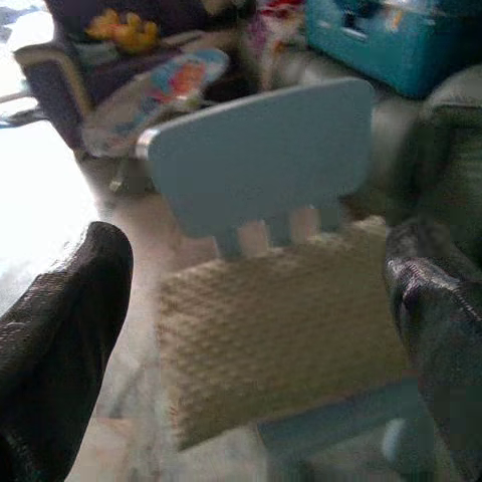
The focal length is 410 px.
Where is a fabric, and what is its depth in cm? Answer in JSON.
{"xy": [279, 333], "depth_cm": 54.0}
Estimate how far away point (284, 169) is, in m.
0.63
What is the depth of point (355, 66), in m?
1.04
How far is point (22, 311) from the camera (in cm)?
6.6
